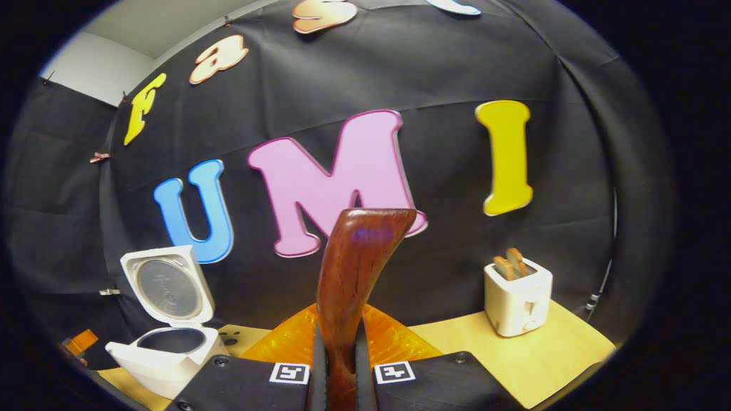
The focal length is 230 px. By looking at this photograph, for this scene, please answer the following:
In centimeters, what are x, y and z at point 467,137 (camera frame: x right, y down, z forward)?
(22.2, -16.2, 43.3)

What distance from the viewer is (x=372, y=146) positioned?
447 mm

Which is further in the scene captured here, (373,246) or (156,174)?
(156,174)

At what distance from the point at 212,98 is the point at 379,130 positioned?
1.576 ft

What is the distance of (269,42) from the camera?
456mm

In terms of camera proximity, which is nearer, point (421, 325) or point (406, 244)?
point (406, 244)

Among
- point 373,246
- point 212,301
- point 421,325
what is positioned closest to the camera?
point 373,246

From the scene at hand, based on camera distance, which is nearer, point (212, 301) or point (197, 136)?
point (212, 301)

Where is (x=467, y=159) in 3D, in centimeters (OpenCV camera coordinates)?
(22.1, -10.9, 44.3)

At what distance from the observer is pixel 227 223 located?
47.7 centimetres

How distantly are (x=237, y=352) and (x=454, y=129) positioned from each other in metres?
0.90

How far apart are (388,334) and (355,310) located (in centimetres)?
2.9

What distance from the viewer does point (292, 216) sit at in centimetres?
47.7

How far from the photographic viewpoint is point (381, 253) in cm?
8.4

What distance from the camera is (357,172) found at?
17.96 inches

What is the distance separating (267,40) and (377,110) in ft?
1.48

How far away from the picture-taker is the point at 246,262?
501mm

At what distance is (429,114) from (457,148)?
0.326ft

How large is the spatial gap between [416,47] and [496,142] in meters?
0.32

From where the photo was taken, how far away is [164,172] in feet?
1.54

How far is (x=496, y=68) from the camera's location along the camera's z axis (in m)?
0.40

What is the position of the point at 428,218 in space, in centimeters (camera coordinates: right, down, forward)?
(13.7, 3.2, 47.5)

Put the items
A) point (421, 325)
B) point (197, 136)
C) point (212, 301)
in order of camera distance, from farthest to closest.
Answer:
point (421, 325) → point (197, 136) → point (212, 301)
